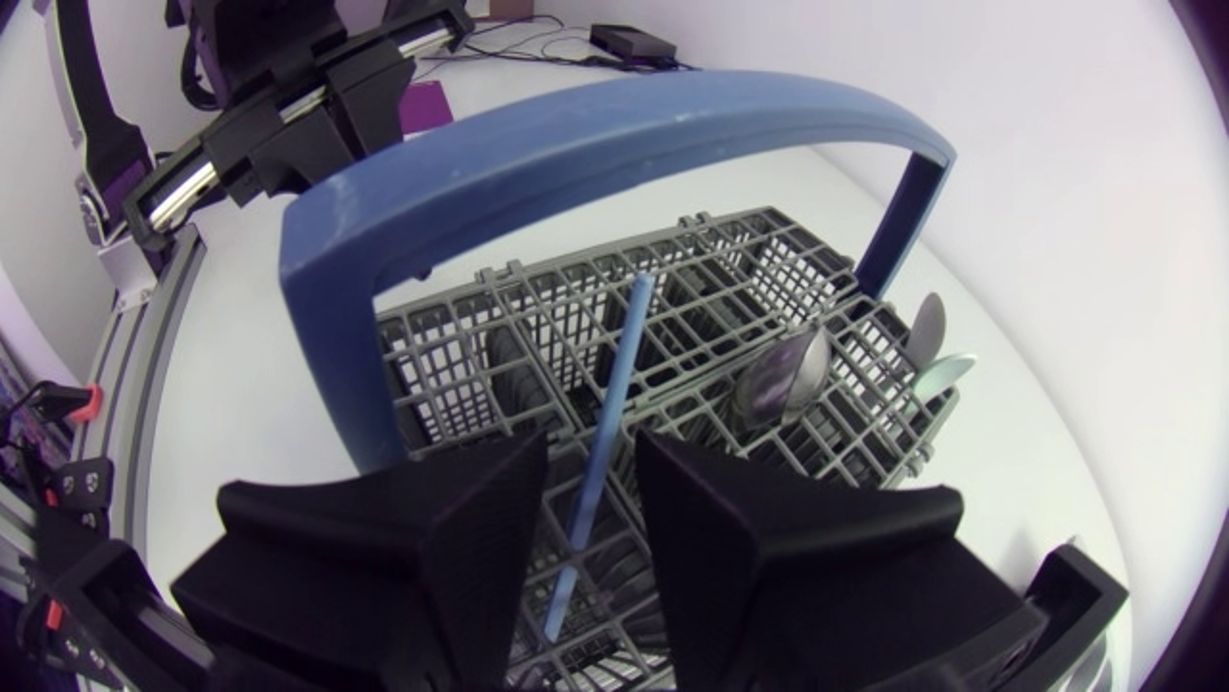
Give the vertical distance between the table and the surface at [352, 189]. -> 210 millimetres
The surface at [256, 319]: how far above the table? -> 0 millimetres
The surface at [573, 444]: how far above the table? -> 122 millimetres
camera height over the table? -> 235 millimetres
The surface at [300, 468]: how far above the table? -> 0 millimetres
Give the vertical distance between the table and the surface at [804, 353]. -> 152 millimetres
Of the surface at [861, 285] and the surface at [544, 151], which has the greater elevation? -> The surface at [544, 151]
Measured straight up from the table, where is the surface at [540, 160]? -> 213 millimetres
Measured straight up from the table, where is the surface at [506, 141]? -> 214 millimetres
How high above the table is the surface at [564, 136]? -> 214 millimetres
